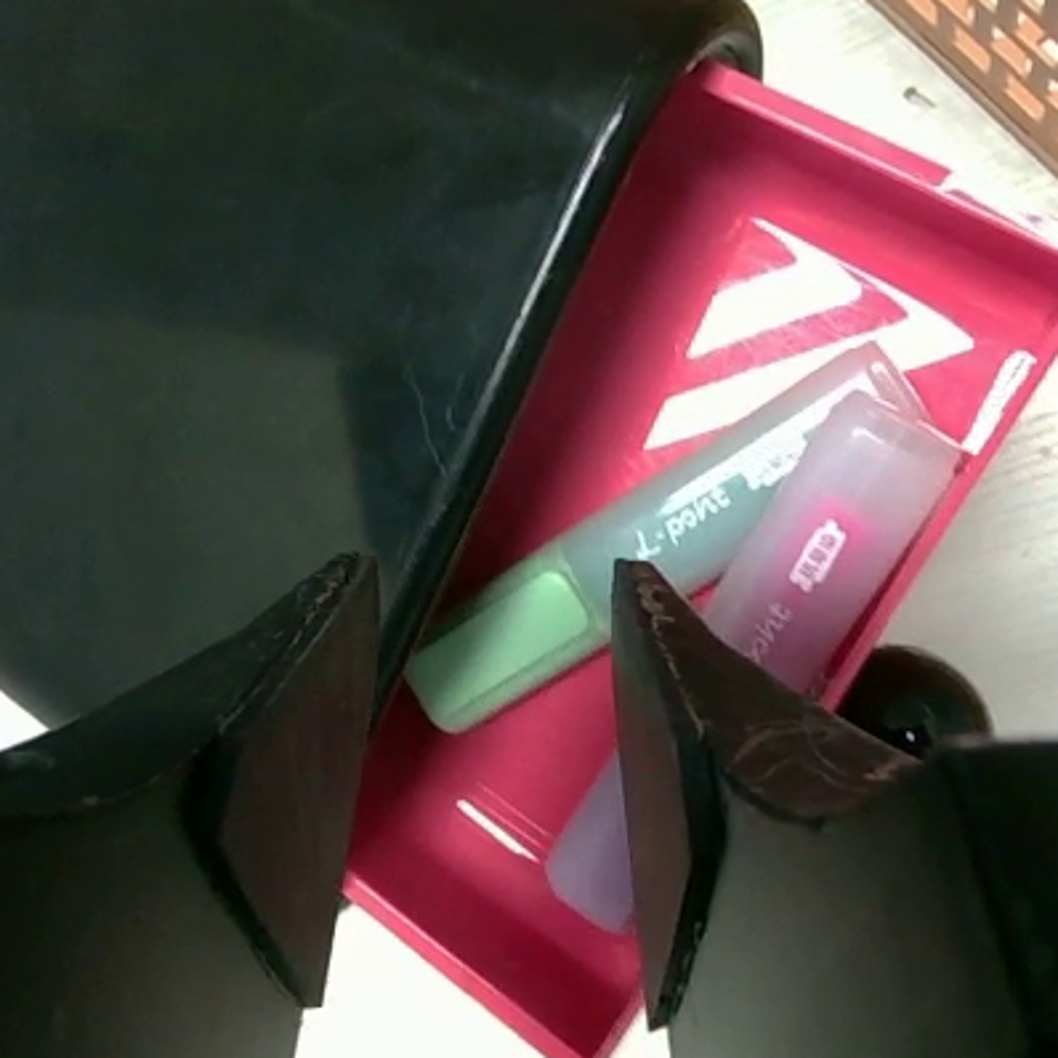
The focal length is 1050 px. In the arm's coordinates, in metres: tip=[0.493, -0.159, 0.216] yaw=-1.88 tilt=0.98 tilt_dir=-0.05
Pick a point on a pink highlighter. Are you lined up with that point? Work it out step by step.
Pink highlighter: at (846, 514)
Where the gripper would land if lowered vertically: (551, 573)
Offset right in the picture ≈ 0.047 m
Offset up in the picture ≈ 0.010 m
Picture right, in the arm's axes = (cos(yaw), sin(yaw)) = (cos(-1.88), sin(-1.88)) = (-0.304, -0.953)
Picture up, in the arm's axes = (-sin(yaw), cos(yaw)) = (0.953, -0.304)
Move = offset right · picture right + offset up · picture up = 0.047 · (-0.304, -0.953) + 0.010 · (0.953, -0.304) = (-0.005, -0.048) m
New position = tip + move = (0.493, -0.159) + (-0.005, -0.048) = (0.488, -0.207) m
Length of the move = √((-0.005)² + (-0.048)²) = 0.048 m
Lined up (within 0.02 m)? 0.048 ≥ 0.02, so no
